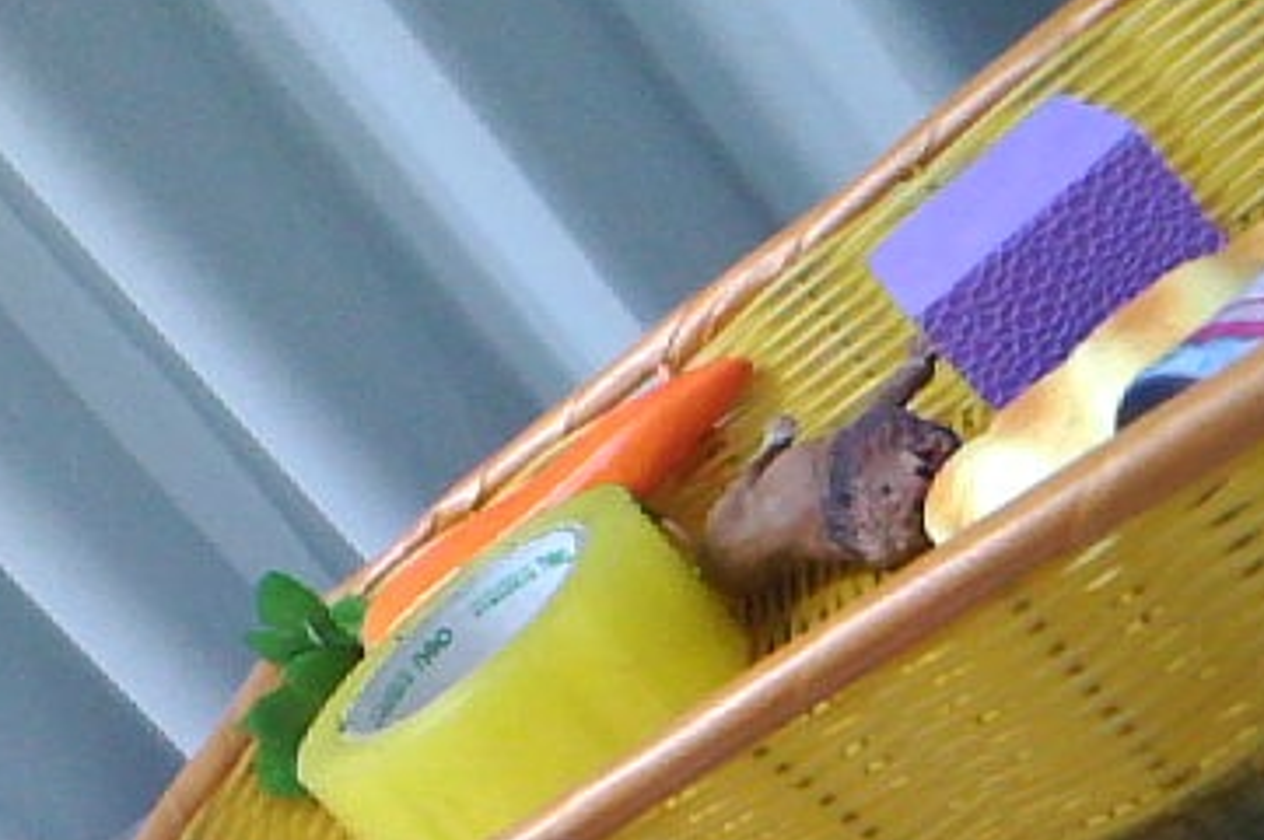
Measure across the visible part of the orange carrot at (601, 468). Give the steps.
Actual size ≈ 14.3 cm
Endpoints: (366, 626), (750, 370)
Size in pixels = √((750 - 366)² + (626 - 370)²) = 462 px
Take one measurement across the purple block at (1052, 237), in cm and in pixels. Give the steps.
Actual size ≈ 5.8 cm
Endpoints: (928, 337), (1158, 153)
Size in pixels = √((1158 - 928)² + (337 - 153)²) = 295 px
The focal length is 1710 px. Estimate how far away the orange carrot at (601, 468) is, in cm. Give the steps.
Depth = focal length · actual size / size in pixels = 1710 · 14.3 / 462 = 52.9 cm
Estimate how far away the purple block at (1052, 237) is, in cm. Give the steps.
Depth = focal length · actual size / size in pixels = 1710 · 5.8 / 295 = 33.6 cm
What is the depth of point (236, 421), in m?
0.73
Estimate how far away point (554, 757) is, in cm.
40.3
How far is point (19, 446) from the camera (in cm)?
75.1
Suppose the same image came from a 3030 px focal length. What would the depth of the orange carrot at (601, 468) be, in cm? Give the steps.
Depth = focal length · actual size / size in pixels = 3030 · 14.3 / 462 = 93.8 cm
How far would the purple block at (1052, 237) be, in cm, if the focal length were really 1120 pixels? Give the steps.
Depth = focal length · actual size / size in pixels = 1120 · 5.8 / 295 = 22.0 cm
